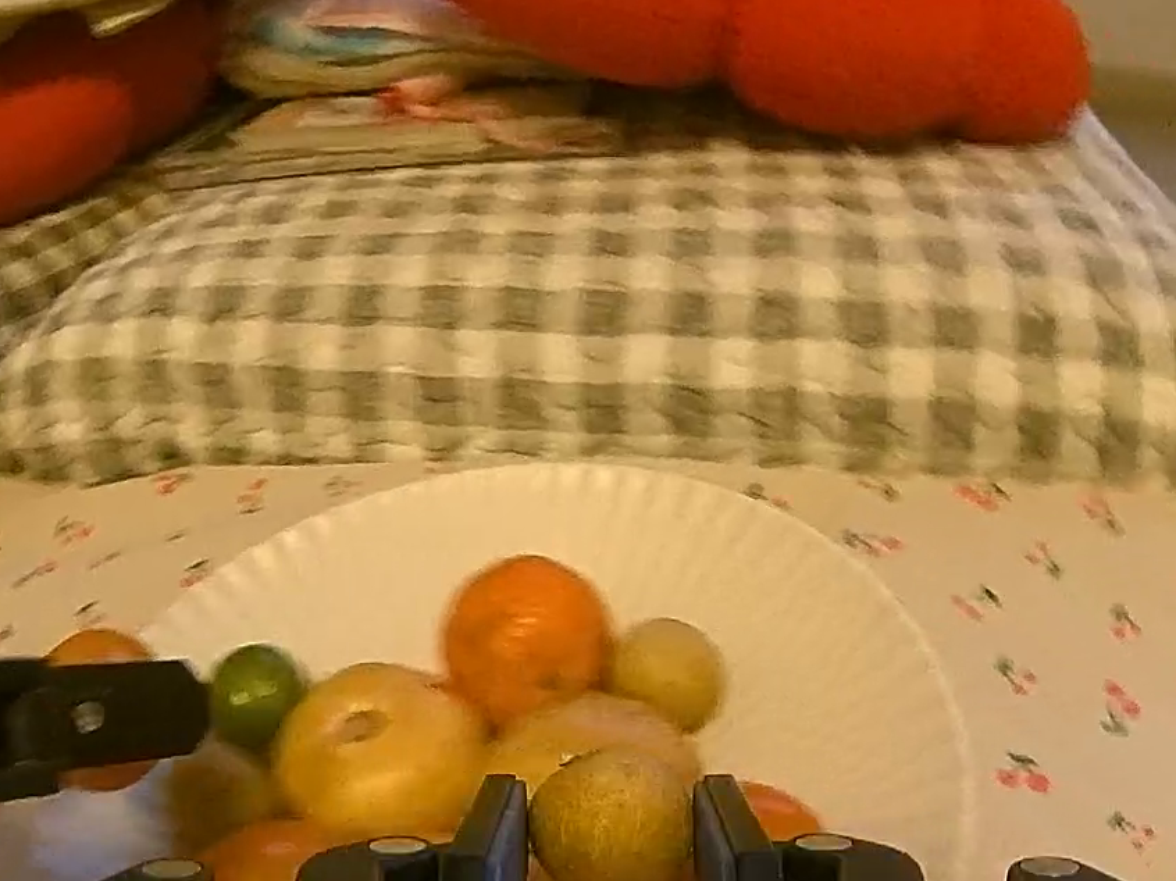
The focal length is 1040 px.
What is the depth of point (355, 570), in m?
0.285
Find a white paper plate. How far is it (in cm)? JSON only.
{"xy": [836, 710], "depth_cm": 23.2}
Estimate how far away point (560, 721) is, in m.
0.219
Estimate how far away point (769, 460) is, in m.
0.354
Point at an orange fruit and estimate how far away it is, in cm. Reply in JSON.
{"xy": [527, 623], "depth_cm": 23.9}
